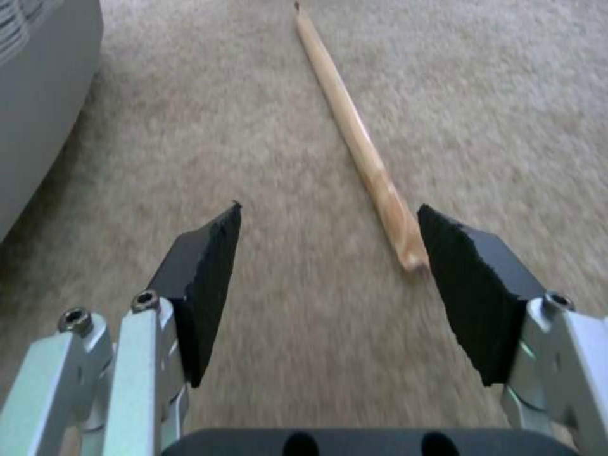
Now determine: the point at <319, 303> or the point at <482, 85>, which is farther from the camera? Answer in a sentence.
In terms of distance to the camera, between the point at <319, 303> and the point at <482, 85> the larger belongs to the point at <482, 85>.
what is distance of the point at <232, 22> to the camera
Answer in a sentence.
By my estimate, the point at <232, 22> is 32.3 cm from the camera.
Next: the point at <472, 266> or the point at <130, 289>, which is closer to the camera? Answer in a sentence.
Looking at the point at <472, 266> and the point at <130, 289>, what sits nearer the lens is the point at <472, 266>.
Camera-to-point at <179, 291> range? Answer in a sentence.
In camera coordinates, the point at <179, 291> has a depth of 8.7 cm.
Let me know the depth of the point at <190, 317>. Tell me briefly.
The point at <190, 317> is at a depth of 8.6 cm.
